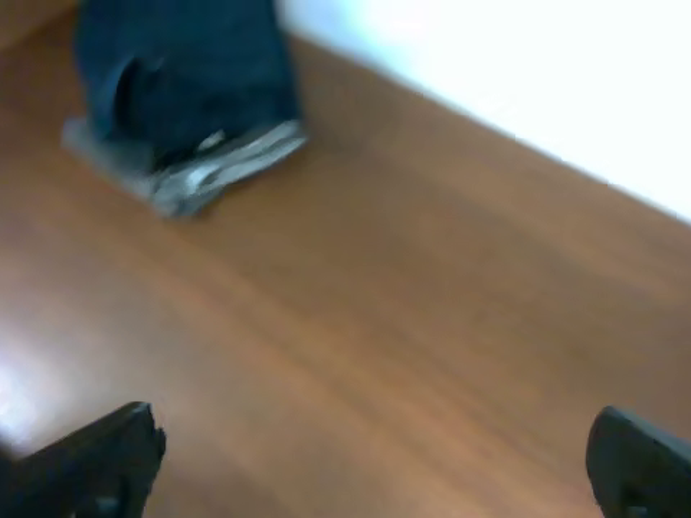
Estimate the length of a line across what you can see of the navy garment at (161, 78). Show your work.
Real span ≈ 25.2 cm
Opposite edges: (84, 78), (292, 78)
Span in pixels = 292 - 84 = 208 px
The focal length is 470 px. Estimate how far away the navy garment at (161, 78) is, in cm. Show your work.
Depth = focal length * real span / span in pixels = 470 * 25.2 / 208 = 56.9 cm
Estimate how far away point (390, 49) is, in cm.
75.0
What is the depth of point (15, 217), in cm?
64.6
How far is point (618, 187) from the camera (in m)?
0.670
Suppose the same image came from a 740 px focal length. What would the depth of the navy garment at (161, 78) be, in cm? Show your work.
Depth = focal length * real span / span in pixels = 740 * 25.2 / 208 = 89.7 cm
